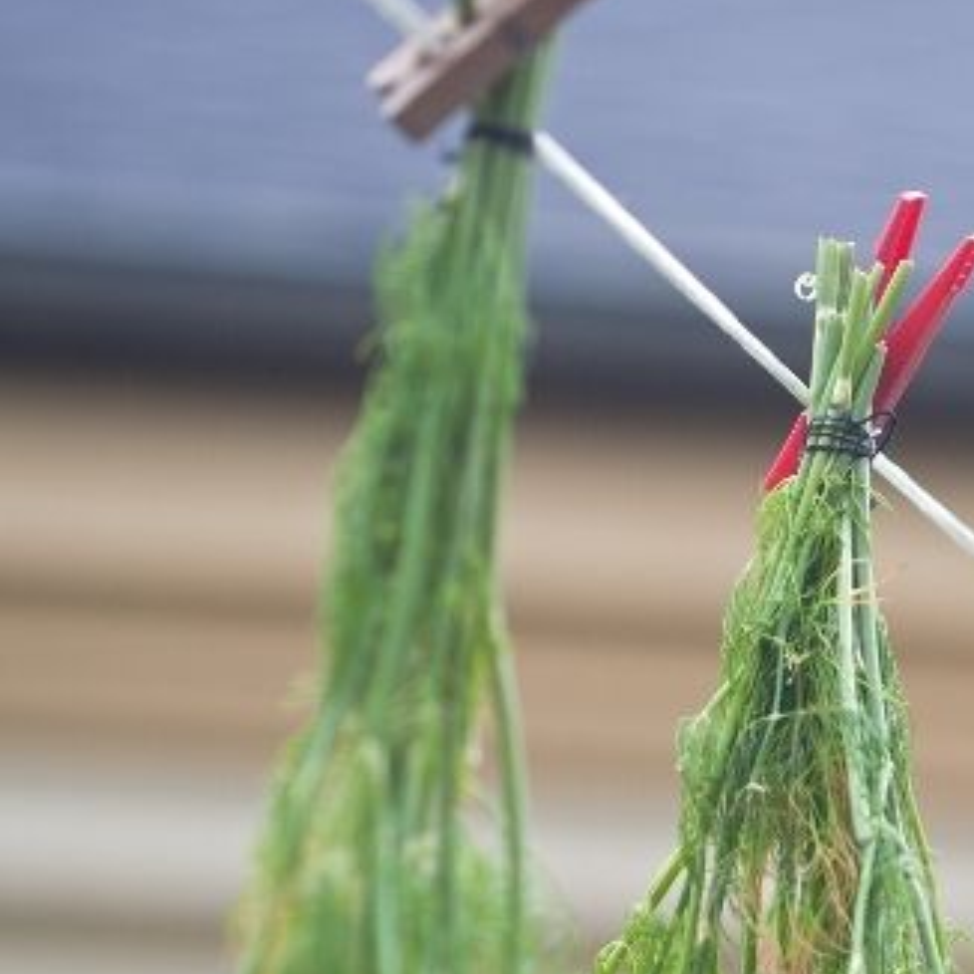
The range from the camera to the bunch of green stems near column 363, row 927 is 120 cm.
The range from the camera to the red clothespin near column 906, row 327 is 136 cm.
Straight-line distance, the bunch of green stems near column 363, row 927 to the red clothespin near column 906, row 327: 25 cm.
